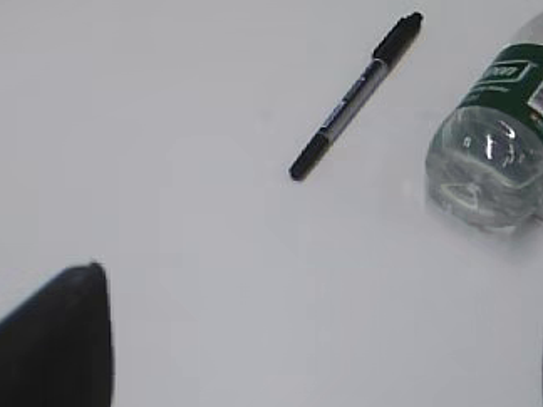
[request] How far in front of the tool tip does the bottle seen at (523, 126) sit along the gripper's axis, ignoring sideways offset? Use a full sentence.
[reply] Projected onto the approach axis, the distance from the fingertips to the bottle seen at (523, 126) comes to 25 centimeters.
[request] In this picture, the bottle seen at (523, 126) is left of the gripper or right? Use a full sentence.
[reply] To grasp the bottle seen at (523, 126), the jaws have to slide right.
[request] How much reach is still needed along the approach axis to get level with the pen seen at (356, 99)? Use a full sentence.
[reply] Only counting the approach direction, the pen seen at (356, 99) is forward of the fingertip plane by 32 centimeters.
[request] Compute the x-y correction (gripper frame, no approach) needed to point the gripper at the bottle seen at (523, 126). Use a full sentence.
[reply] The alignment correction needed for the bottle seen at (523, 126) in the gripper frame is 10 centimeters to the right and 7 centimeters down.
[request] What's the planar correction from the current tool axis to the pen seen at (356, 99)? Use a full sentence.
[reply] To center the pen seen at (356, 99) on the tool axis, the gripper moves 2 centimeters to the right and 8 centimeters down.
